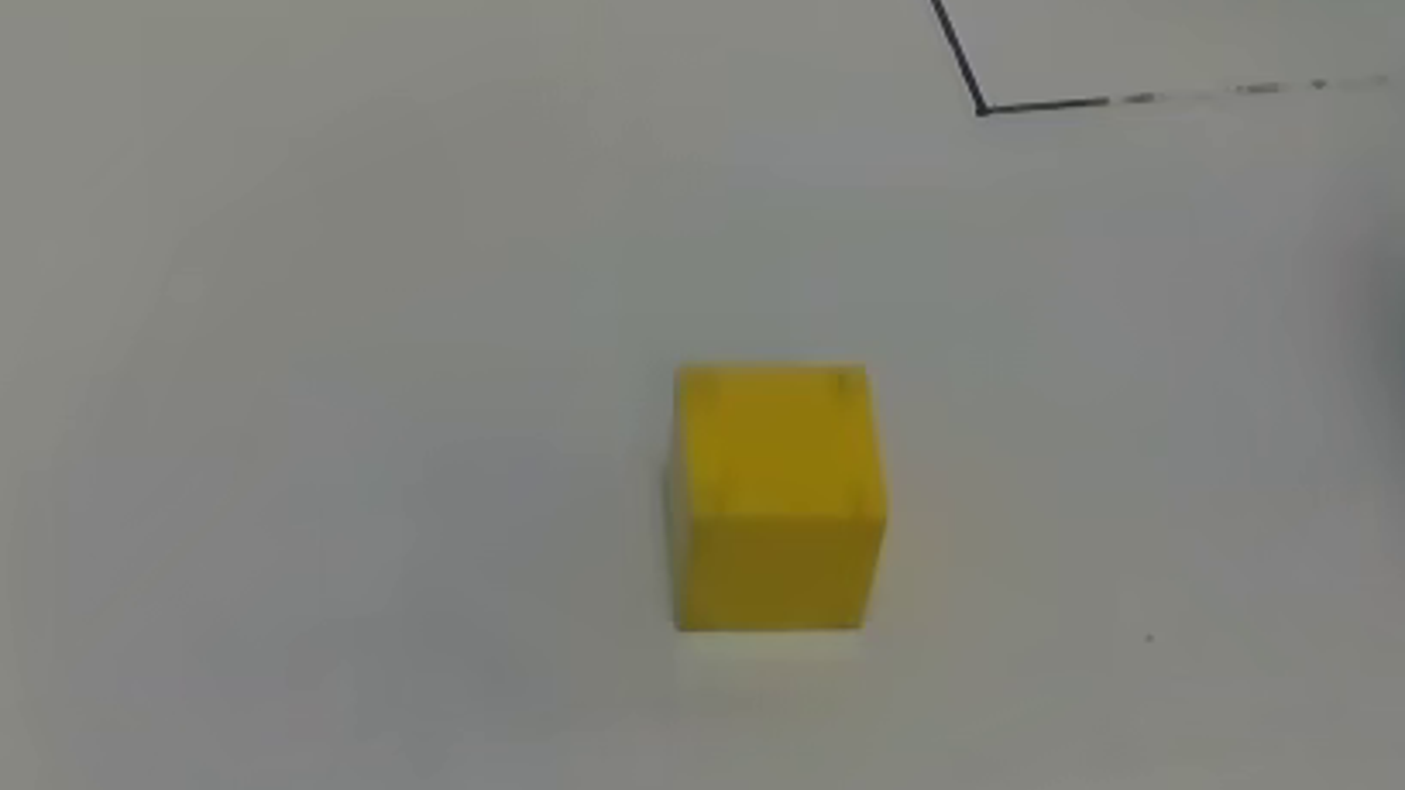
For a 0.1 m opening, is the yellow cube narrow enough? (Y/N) Y.
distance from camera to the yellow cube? 0.412 m.
